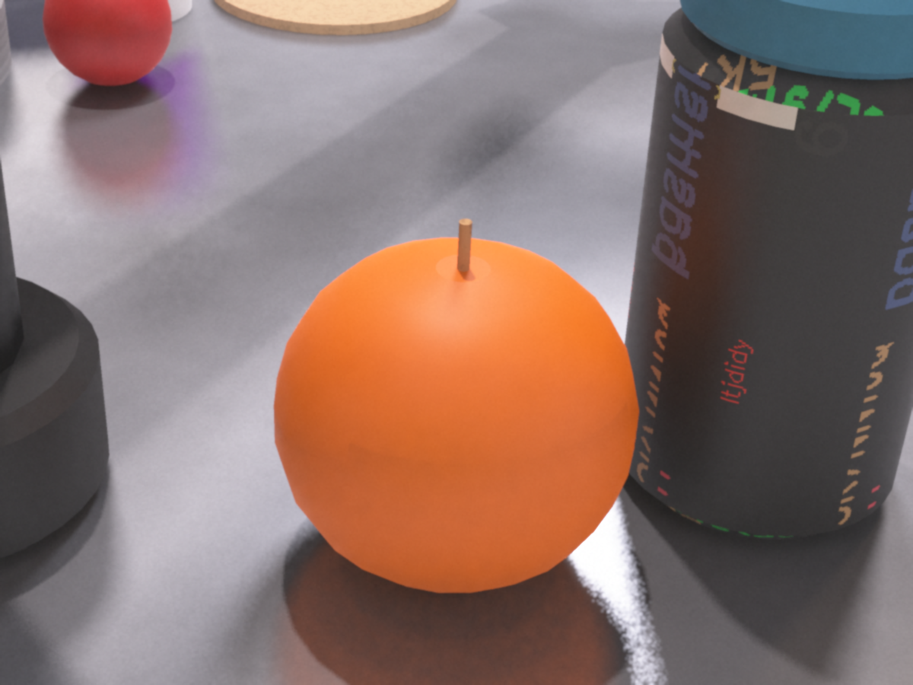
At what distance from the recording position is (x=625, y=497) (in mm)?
349

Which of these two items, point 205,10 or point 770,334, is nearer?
point 770,334

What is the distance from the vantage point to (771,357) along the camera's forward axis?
0.307 m

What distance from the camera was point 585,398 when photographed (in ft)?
0.945

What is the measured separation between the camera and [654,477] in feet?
1.110

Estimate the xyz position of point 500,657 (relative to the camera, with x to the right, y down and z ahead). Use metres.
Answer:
(0.009, 0.063, 0.305)

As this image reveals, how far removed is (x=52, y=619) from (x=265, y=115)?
0.244 m

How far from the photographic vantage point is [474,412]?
10.97 inches

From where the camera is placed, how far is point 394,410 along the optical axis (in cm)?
28.0

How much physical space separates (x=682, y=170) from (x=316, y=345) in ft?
0.260

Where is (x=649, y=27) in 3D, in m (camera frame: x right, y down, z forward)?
(0.075, -0.123, 0.596)

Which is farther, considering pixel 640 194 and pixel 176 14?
pixel 176 14

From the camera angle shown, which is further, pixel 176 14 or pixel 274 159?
pixel 176 14

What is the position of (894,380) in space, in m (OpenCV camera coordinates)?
(0.090, 0.008, 0.316)

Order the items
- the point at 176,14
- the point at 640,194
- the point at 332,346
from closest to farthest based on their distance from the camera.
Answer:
the point at 332,346 → the point at 640,194 → the point at 176,14

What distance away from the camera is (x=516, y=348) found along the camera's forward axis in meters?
0.284

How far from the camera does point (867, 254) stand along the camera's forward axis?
29.4cm

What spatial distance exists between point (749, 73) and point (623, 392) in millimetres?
65

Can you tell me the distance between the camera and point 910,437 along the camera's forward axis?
0.374 m

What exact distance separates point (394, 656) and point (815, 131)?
0.424 feet

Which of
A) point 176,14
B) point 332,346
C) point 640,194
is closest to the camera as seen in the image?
point 332,346

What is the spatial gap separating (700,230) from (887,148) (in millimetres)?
40
